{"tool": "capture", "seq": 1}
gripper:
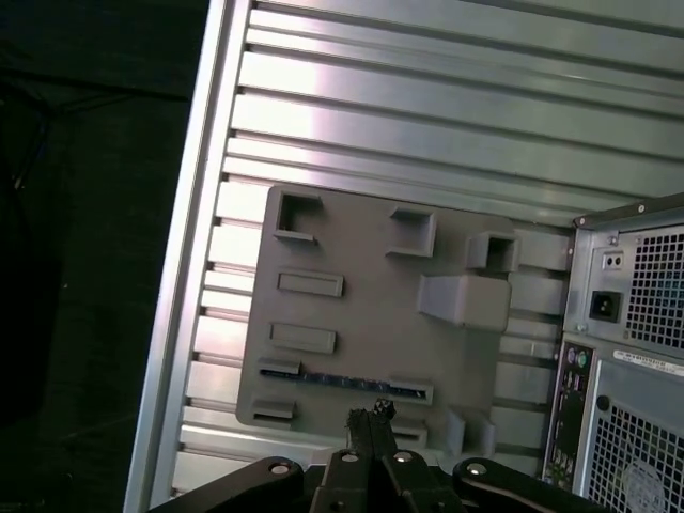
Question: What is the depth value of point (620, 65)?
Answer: 38.2 cm

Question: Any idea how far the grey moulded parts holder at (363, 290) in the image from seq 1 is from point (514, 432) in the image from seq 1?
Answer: 18.4 cm

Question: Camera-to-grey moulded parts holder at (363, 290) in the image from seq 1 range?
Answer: 36.5 cm

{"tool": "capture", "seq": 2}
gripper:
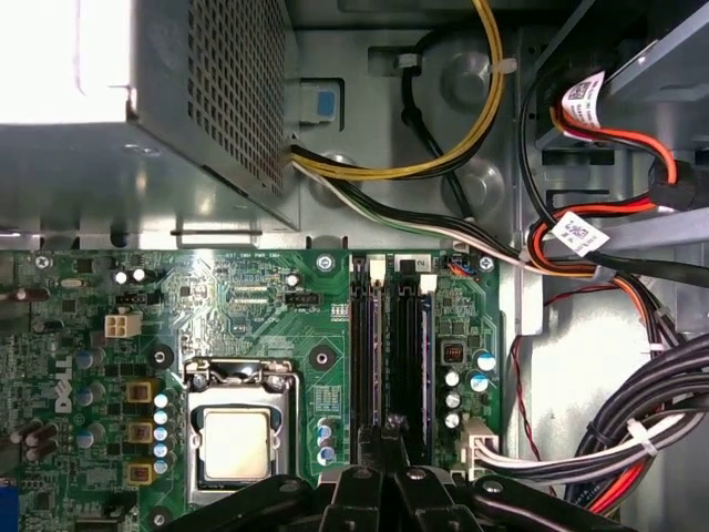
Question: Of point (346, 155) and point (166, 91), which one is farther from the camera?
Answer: point (346, 155)

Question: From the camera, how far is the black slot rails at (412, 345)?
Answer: 18.8 cm

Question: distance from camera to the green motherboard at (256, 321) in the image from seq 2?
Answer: 20.1 cm

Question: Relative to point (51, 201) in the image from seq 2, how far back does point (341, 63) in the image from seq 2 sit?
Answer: 8.6 cm

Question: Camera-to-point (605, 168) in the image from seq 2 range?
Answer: 20.2 cm

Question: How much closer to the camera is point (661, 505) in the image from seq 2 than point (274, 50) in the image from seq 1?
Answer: 16.7 cm

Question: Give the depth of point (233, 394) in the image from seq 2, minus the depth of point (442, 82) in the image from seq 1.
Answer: -18.5 cm

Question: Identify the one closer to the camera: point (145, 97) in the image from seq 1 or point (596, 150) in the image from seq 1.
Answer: point (596, 150) in the image from seq 1

